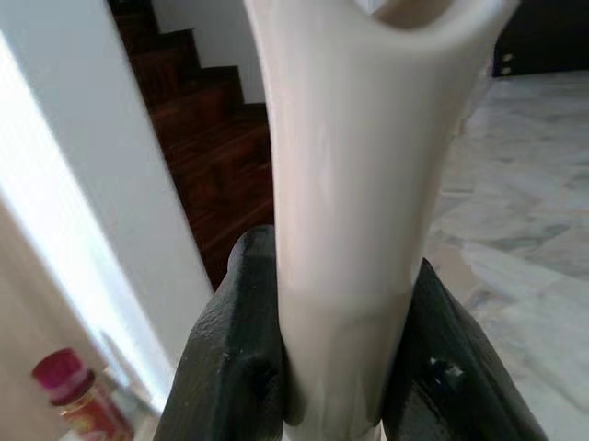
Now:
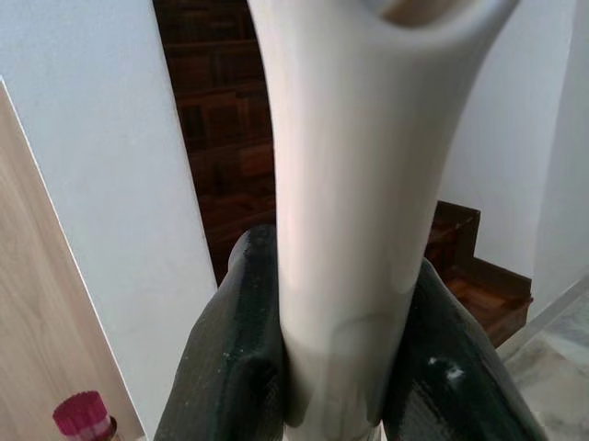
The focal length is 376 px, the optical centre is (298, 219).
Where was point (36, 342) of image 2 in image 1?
out of view
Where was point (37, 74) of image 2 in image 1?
[26, 52]
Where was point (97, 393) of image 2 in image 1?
[71, 349]
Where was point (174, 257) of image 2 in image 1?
[142, 183]
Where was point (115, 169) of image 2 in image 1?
[91, 119]
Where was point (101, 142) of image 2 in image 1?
[78, 100]
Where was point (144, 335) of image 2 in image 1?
[133, 246]
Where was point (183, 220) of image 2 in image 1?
[143, 154]
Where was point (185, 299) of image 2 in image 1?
[155, 215]
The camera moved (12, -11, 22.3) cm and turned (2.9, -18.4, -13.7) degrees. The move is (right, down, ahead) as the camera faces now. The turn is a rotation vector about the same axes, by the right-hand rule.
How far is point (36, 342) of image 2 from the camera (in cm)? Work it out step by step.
In image 1: out of view, so can't triangulate
Estimated depth ≈ 84.5 cm
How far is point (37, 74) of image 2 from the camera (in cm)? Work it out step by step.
In image 1: (26, 52)
Lens distortion: small
Corrected for the turn = (26, 52) rotated by (-2.9, 18.4, 13.7) degrees = (218, 58)
Shift in x = 218 − 37 = 181 px
Pixels from centre = 218 − 298 = -80 px
Depth = (focal length × move right − pixels from centre × move ahead) ÷ shift = (376 × 12 − (-80) × 22.3) ÷ 181 = (4512 − (-1784)) ÷ 181 = 6296 ÷ 181 = 34.8 cm
